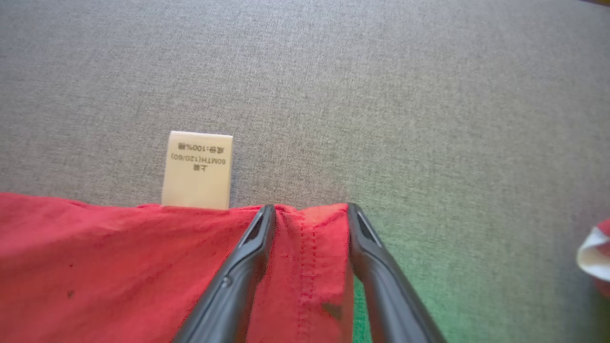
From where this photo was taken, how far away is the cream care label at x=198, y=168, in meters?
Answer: Roughly 0.101 meters.
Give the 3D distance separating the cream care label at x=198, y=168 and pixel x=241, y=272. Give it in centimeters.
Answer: It's about 5.1 centimeters.
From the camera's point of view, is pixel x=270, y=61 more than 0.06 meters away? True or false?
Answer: True
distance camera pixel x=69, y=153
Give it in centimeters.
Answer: Maybe 12.5 centimeters.
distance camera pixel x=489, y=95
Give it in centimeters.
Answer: Approximately 12.8 centimeters.
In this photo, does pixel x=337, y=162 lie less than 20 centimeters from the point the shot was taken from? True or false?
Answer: True
